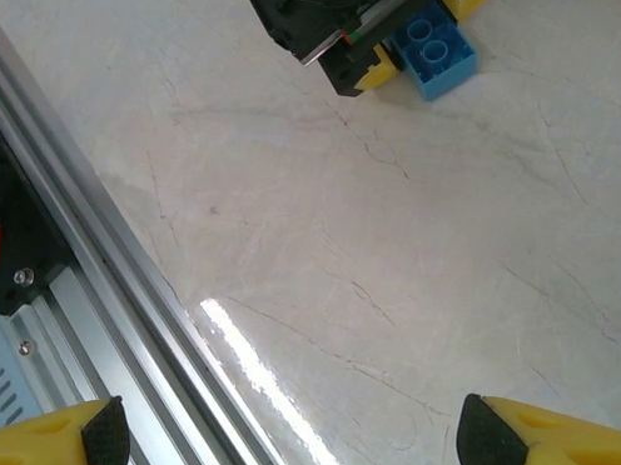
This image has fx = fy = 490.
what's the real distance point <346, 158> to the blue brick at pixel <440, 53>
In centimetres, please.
approx. 7.5 cm
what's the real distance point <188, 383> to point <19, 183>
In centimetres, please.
approx. 20.4 cm
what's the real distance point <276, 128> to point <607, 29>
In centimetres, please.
approx. 18.7 cm
